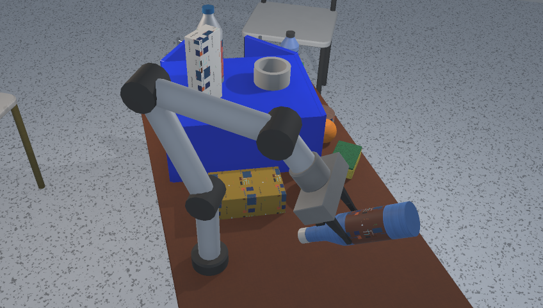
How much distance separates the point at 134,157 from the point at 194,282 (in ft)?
4.64

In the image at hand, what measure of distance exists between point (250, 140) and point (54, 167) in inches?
55.34

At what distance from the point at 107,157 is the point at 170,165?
3.979ft

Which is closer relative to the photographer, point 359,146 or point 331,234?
point 331,234

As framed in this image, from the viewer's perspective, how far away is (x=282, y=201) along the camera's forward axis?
3.828ft

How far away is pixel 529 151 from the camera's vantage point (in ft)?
8.14

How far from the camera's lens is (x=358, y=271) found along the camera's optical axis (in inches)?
41.94

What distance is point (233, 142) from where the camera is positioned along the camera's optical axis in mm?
1218

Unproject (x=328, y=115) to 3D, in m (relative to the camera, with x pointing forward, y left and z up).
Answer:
(1.463, -0.169, 0.114)

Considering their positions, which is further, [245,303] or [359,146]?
[359,146]

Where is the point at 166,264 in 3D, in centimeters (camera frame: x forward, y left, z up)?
(185.4, 39.8, -41.8)

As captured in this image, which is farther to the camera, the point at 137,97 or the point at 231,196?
the point at 231,196

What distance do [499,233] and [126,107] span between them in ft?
6.33

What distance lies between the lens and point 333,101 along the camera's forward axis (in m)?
2.78

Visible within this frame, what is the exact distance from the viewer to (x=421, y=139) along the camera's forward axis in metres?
2.53

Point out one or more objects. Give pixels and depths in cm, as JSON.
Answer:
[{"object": "box", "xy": [251, 192], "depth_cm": 115.3}, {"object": "bottle", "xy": [369, 225], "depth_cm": 84.8}]

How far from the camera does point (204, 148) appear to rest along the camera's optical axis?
1.21 m

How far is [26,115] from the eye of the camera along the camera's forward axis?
256.6 cm
